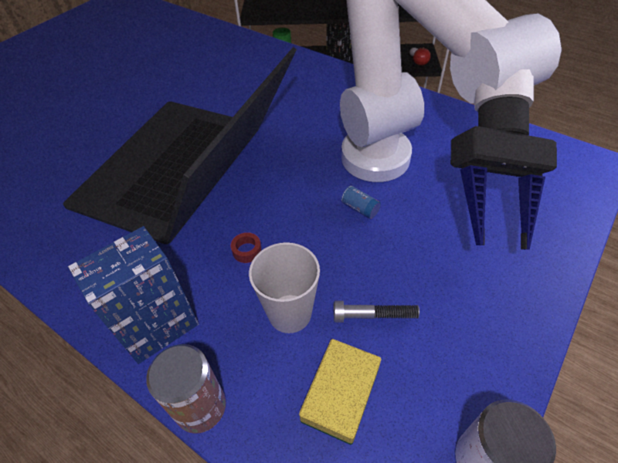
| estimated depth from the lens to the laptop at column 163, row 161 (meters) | 0.86 |
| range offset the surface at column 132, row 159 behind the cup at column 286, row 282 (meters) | 0.22 |
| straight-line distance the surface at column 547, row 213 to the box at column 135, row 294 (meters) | 0.67 |
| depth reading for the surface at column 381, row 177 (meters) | 0.81 |
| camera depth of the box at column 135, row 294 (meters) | 0.52 |
